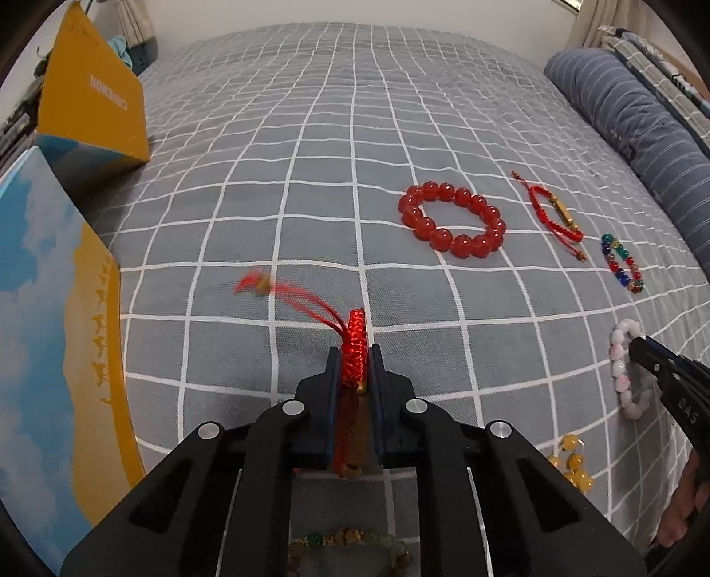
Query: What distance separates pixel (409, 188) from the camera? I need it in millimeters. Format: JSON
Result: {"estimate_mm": 192}
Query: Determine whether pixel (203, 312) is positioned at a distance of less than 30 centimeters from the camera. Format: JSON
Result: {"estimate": true}
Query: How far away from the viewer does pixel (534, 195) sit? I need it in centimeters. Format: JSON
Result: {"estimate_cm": 20.1}
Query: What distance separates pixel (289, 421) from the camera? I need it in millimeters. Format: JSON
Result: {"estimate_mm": 72}
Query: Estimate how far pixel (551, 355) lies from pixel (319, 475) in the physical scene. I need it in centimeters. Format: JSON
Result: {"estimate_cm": 14.3}
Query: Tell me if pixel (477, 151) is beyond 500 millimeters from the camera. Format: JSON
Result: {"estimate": false}
